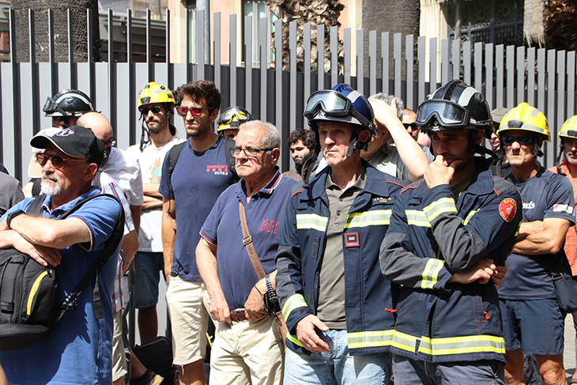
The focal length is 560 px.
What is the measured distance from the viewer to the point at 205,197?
4.36m

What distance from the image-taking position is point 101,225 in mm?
2775

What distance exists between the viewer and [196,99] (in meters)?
4.57

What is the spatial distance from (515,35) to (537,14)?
1425 mm

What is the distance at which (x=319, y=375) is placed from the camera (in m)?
2.89

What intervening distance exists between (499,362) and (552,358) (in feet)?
5.78

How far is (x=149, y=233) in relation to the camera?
5.12 m

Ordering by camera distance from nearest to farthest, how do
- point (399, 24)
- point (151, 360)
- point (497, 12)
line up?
point (151, 360), point (399, 24), point (497, 12)

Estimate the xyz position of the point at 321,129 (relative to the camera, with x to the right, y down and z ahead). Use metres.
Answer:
(0.18, -0.34, 3.02)

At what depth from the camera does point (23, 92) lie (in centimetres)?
586

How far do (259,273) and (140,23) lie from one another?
17204 mm

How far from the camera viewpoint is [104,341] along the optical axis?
113 inches

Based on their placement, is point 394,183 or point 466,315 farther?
point 394,183

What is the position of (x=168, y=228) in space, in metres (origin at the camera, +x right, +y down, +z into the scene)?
(-1.01, 0.31, 4.73)

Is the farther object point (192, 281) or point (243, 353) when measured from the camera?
point (192, 281)

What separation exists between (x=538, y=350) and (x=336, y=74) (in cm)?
396

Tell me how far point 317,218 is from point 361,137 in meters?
0.50

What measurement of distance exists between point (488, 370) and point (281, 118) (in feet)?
14.5

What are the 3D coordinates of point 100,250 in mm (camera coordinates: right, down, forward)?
(-953, 293, 2854)

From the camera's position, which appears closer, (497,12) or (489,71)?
(489,71)

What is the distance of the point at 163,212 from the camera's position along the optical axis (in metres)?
4.75

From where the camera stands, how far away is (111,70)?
5762 millimetres

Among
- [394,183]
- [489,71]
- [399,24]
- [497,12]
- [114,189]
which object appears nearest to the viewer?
[394,183]
